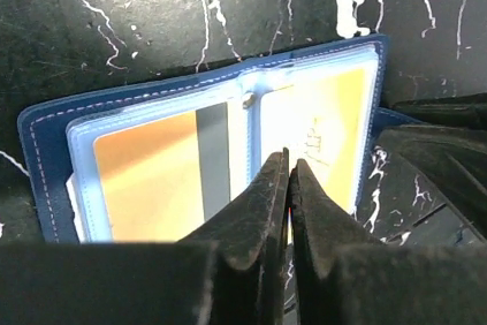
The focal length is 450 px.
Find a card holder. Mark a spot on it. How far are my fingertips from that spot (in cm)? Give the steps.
Where the fingertips would meet: pixel (289, 164), depth ~ 14.9 cm
Card holder: pixel (135, 164), depth ~ 15.7 cm
Forward = object depth - fingertip depth = 15.7 - 14.9 = 0.8 cm
Right of the fingertips ~ -5.4 cm
Down from the fingertips ~ 0.1 cm
Distance = sqrt(forward**2 + right**2 + down**2) = sqrt(0.8**2 + (-5.4)**2 + 0.1**2) = 5.5 cm
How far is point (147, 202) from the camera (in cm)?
16.7
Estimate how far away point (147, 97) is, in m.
0.152
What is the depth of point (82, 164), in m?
0.146
